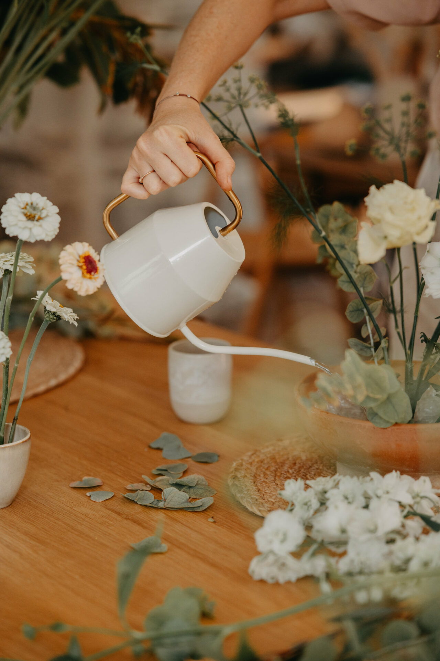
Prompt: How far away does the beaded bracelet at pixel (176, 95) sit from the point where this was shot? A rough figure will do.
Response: Approximately 1.12 meters.

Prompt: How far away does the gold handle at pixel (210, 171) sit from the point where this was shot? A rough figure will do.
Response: Approximately 1.07 meters.

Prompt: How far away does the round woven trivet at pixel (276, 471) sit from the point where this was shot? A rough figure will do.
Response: Approximately 1.12 meters.

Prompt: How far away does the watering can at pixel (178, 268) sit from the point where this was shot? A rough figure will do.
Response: Approximately 1.00 meters.

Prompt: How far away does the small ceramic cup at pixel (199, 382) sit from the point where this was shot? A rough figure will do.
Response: Approximately 1.26 meters.

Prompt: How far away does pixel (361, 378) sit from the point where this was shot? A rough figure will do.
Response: Approximately 0.93 meters.

